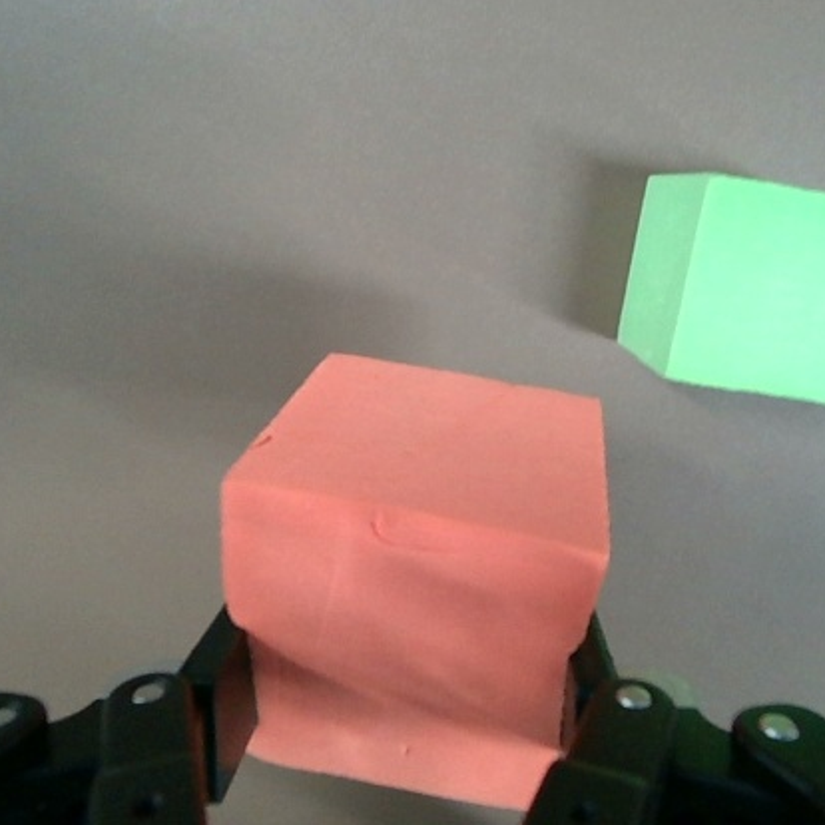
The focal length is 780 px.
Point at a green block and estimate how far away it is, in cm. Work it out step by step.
Position in the image: (772, 285)
Endpoints: (738, 391), (774, 183)
Apparent span = √((774 − 738)² + (391 − 183)²) = 211 px
Physical span ≈ 5.8 cm
Distance = focal length × physical span ÷ apparent span = 780 × 5.8 ÷ 211 = 21.4 cm
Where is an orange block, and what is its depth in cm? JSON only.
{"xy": [417, 566], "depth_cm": 11.8}
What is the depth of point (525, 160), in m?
0.26
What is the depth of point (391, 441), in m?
0.14
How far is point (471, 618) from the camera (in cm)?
12.1
